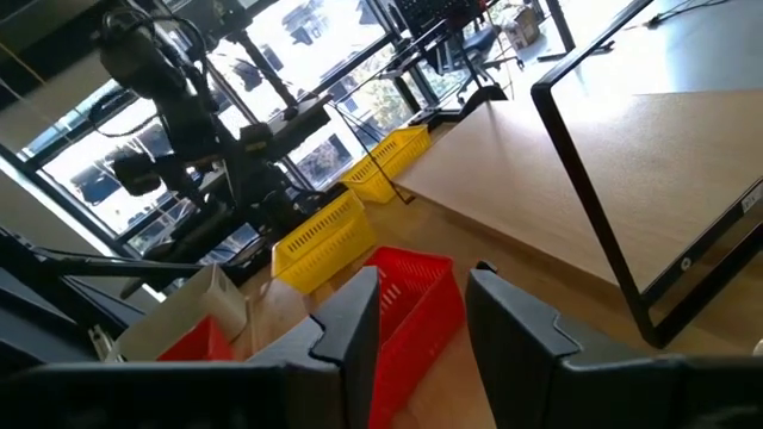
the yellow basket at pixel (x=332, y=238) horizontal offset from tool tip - left 3 inches
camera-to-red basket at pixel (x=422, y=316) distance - 12 inches
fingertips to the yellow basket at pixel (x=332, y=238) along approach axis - 15 inches
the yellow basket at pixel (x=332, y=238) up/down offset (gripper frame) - down 6 inches
